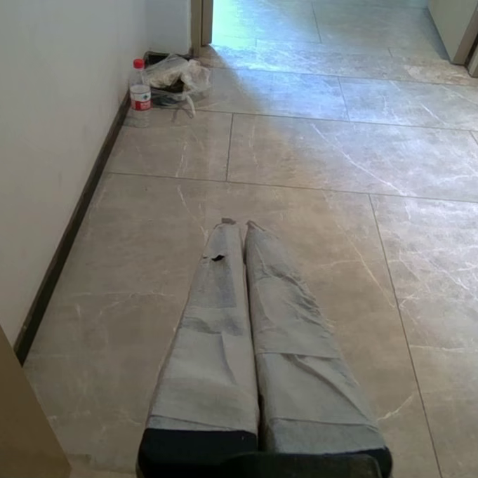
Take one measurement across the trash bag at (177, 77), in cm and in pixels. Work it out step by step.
Real span ≈ 16.6 cm
Endpoints: (167, 106), (184, 59)
Apparent span = √((184 − 167)² + (106 − 59)²) = 50 px
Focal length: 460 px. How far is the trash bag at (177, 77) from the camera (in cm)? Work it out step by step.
Distance from the camera = focal length × real span ÷ apparent span = 460 × 16.6 ÷ 50 = 152.7 cm
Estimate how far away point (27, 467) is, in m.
0.54
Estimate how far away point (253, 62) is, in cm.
190.4
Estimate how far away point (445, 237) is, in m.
1.16
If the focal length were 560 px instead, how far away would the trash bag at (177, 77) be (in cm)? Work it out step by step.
Distance from the camera = focal length × real span ÷ apparent span = 560 × 16.6 ÷ 50 = 185.9 cm
